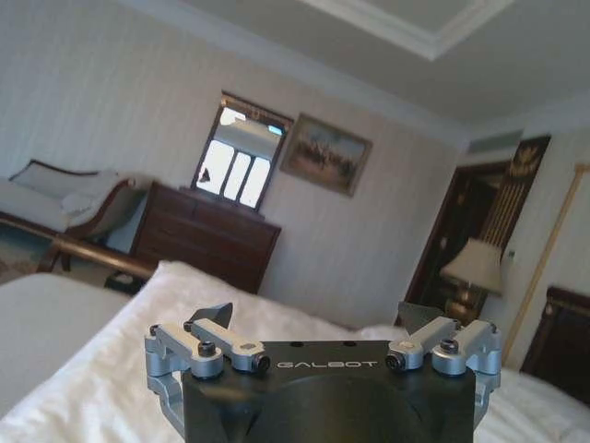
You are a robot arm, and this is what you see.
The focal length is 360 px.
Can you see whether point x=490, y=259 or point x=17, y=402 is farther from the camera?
point x=490, y=259
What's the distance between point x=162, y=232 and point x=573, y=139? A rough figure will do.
3.2 m
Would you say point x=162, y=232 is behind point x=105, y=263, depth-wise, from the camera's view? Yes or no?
yes
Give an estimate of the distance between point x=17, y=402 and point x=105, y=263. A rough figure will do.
0.9 m
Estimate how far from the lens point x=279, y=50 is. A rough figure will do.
3.5 m
